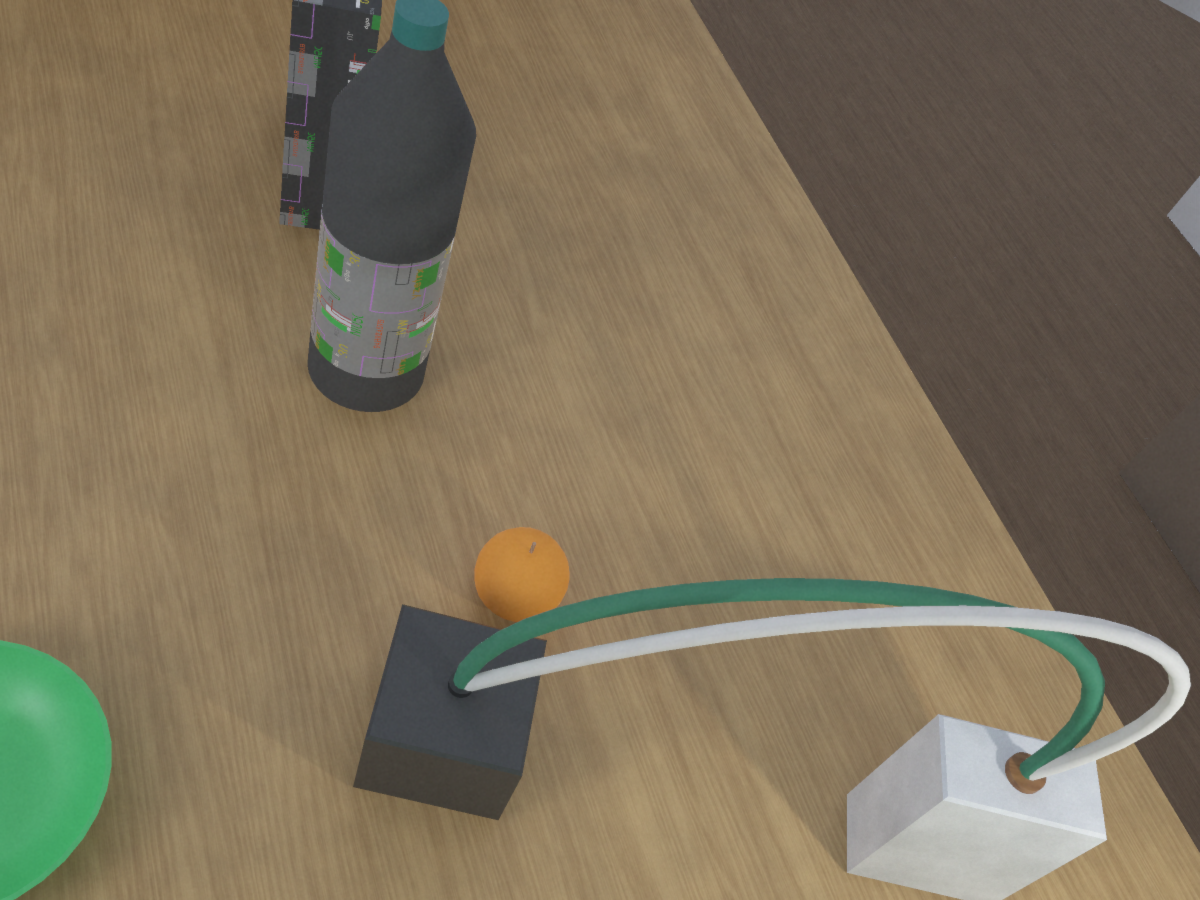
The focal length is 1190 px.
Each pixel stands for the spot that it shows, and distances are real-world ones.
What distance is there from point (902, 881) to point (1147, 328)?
2177 millimetres

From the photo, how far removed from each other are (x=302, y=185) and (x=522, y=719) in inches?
18.96

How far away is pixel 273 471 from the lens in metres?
0.825

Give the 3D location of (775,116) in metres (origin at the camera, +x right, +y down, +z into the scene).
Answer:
(0.403, -0.766, 2.723)

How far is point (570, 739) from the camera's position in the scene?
0.763 metres

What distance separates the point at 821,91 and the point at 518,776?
2474mm

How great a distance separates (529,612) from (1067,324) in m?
2.090

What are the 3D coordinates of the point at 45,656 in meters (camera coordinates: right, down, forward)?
(-0.316, 0.118, 0.676)

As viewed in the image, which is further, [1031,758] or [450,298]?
[450,298]

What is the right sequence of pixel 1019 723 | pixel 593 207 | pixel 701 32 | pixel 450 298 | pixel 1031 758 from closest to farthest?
pixel 1031 758 < pixel 1019 723 < pixel 450 298 < pixel 593 207 < pixel 701 32

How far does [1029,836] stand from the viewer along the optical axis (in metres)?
0.677

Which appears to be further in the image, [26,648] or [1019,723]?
[1019,723]

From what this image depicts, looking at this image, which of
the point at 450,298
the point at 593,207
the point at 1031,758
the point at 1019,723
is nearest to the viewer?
the point at 1031,758

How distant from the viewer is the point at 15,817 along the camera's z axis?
0.649 m

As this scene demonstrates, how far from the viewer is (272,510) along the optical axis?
0.807 metres

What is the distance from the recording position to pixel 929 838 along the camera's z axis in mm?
697

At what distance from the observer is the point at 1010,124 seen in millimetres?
2962

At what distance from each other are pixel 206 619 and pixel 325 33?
0.409 m

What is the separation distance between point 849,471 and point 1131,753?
11.53 inches

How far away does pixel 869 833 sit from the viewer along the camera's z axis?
738 millimetres

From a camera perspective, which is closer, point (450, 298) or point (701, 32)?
point (450, 298)

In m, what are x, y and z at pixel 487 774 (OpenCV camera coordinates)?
(-0.063, 0.183, 0.667)

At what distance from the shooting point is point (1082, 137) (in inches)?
118.61
